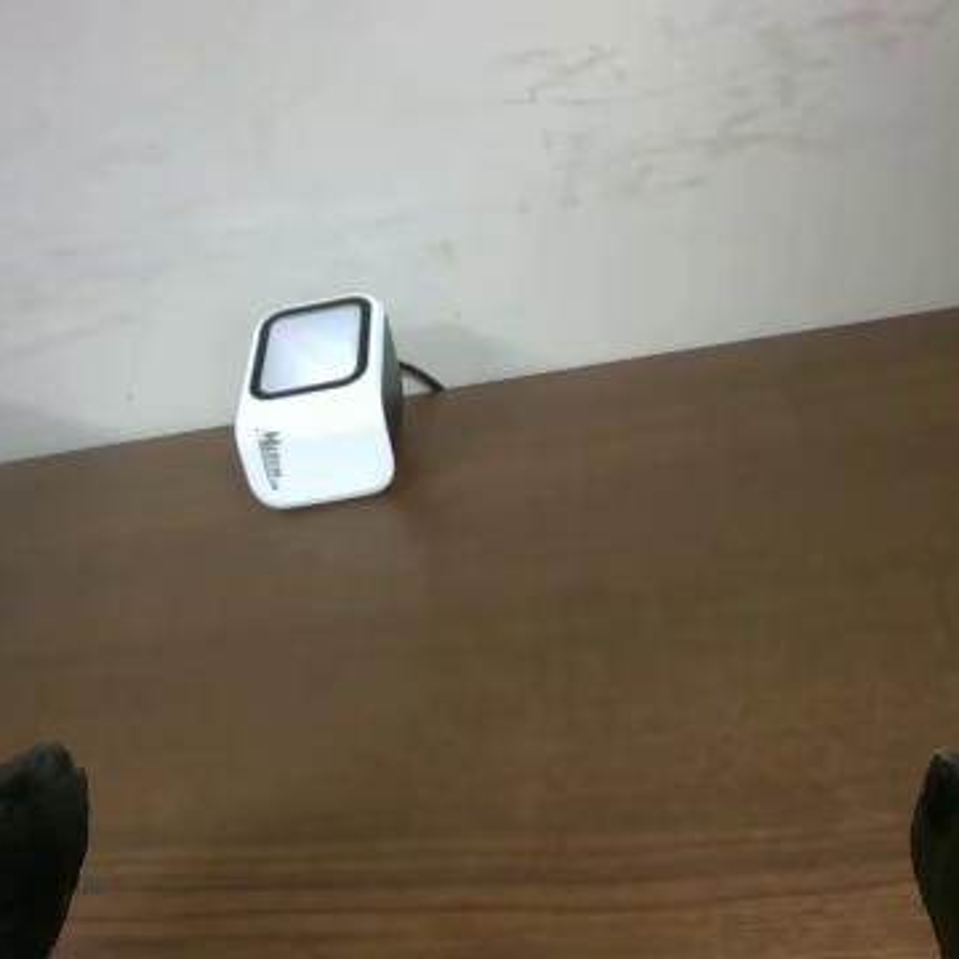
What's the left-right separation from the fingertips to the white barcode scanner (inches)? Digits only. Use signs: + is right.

-4.1

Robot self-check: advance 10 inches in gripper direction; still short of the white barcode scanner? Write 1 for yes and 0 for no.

1

